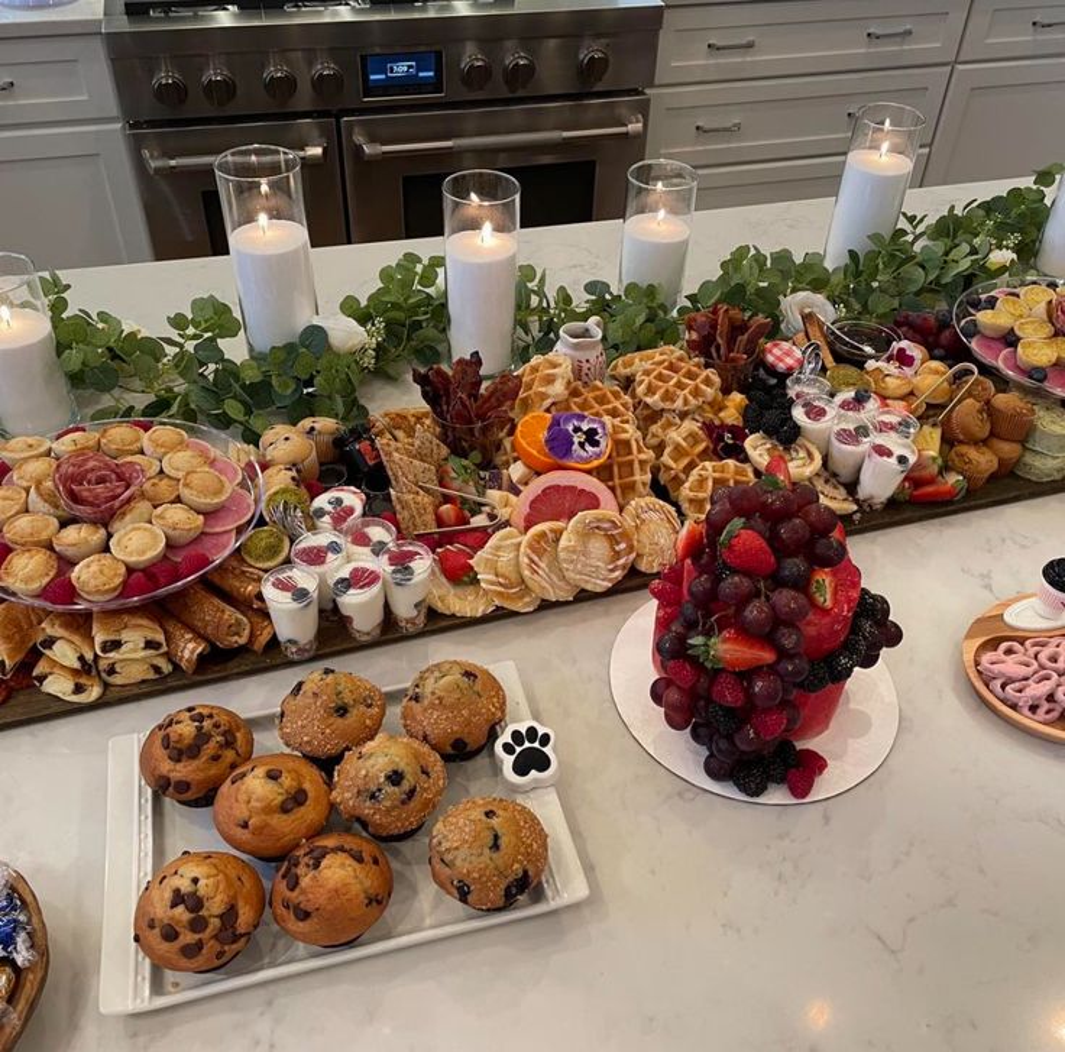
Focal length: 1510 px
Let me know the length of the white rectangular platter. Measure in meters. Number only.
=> 0.3
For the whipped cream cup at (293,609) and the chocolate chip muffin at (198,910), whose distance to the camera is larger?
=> whipped cream cup
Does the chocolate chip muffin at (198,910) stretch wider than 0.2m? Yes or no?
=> no
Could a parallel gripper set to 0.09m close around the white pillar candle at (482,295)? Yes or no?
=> yes
